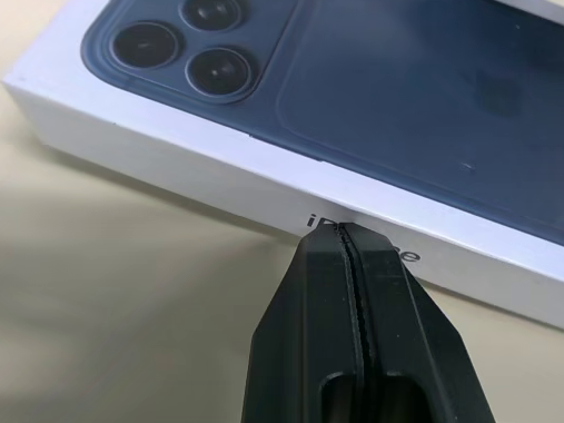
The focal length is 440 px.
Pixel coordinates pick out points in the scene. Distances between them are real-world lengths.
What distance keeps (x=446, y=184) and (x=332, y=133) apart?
0.090ft

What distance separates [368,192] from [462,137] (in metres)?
0.030

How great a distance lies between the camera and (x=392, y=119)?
3.92 inches

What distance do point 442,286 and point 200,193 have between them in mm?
62

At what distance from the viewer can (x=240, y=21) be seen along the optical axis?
10.5cm

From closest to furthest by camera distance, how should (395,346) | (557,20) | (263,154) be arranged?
(395,346) < (263,154) < (557,20)

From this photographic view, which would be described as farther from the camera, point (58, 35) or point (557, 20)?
point (557, 20)

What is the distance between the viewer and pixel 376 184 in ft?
0.299

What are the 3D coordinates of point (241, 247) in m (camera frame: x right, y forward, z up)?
(-0.010, 0.112, -0.009)

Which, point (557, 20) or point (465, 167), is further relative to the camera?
point (557, 20)

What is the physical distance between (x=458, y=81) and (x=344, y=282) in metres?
0.068

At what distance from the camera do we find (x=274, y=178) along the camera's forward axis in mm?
88

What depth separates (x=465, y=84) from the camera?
0.109 meters

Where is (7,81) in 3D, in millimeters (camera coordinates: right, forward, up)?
(-57, 92, 27)

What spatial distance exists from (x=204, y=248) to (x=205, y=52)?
1.85 inches

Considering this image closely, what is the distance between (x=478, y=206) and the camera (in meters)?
0.093

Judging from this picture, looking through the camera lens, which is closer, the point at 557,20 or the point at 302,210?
the point at 302,210

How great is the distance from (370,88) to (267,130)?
2.9 cm

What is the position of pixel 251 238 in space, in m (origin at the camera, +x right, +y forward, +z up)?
(-0.008, 0.114, -0.007)

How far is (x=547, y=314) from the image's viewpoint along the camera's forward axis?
0.334ft

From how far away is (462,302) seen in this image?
112mm

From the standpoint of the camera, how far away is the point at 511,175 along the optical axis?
9.8 centimetres

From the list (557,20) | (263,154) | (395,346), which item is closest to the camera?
(395,346)
